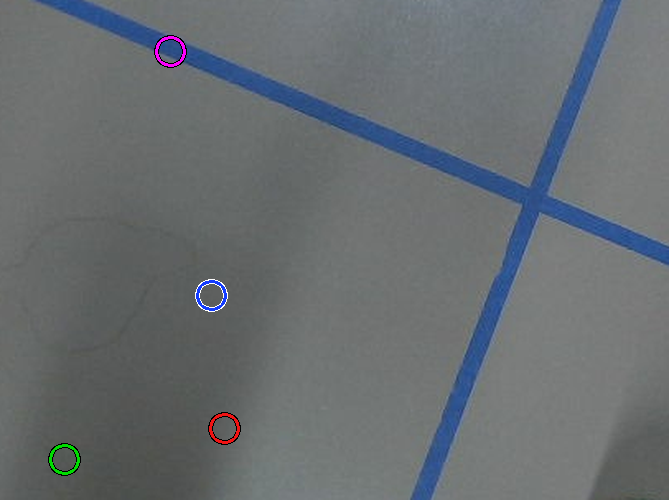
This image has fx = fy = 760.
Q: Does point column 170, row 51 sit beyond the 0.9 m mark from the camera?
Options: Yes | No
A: No
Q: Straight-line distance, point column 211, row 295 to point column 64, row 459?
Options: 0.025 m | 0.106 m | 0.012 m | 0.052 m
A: 0.106 m
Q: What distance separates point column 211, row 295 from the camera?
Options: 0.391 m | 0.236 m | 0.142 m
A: 0.391 m
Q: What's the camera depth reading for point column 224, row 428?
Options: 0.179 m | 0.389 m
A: 0.389 m
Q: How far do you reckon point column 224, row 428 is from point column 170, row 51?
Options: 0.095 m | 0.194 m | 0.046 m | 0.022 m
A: 0.194 m
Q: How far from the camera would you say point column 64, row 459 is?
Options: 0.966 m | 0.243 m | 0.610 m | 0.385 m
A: 0.385 m
